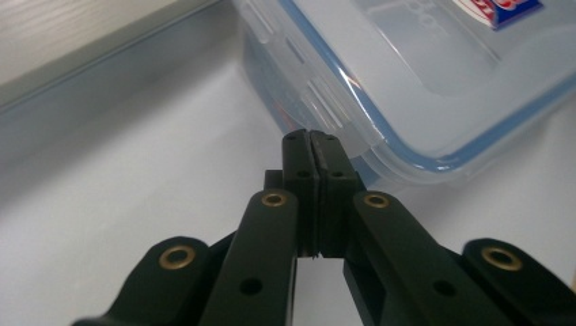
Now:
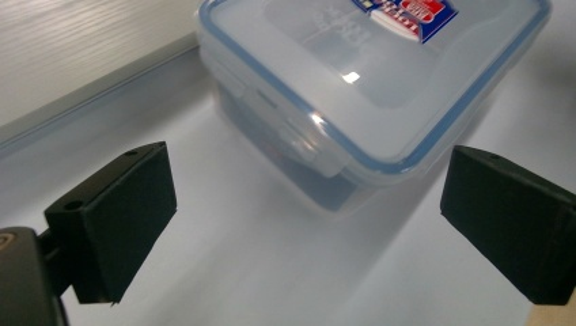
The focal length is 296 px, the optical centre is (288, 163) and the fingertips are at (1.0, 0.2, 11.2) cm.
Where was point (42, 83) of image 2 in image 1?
out of view
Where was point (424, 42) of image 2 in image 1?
[496, 30]
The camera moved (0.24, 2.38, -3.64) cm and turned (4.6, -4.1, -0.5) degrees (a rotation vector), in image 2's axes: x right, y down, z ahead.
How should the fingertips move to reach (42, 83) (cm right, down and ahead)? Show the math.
Same point in image 1: out of view, so can't triangulate
Depth ~ 16.4 cm
Right of the camera ~ -13.8 cm
Down from the camera ~ -4.5 cm
Offset = (right, down, depth) - fingertips = (-13.8, -4.5, 16.4) - (1.0, 0.2, 11.2) = (-14.8, -4.7, 5.2) cm
Between the fingers? no
